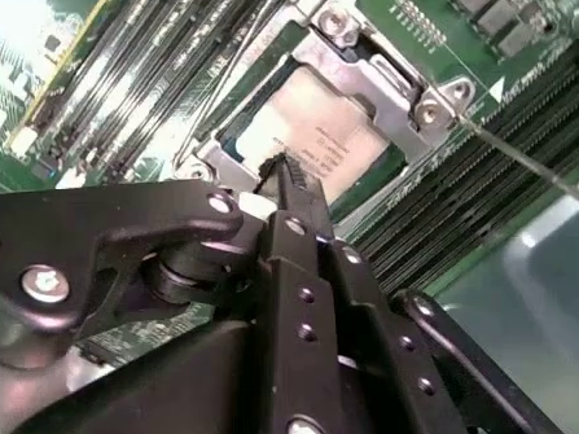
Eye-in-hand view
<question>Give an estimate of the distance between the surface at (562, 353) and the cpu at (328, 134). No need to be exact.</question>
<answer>4 inches</answer>
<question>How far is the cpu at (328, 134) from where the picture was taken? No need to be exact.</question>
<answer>7 inches</answer>
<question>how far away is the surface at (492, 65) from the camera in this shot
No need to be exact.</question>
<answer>7 inches</answer>
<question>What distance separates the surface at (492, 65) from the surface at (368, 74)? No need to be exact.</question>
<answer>2 inches</answer>
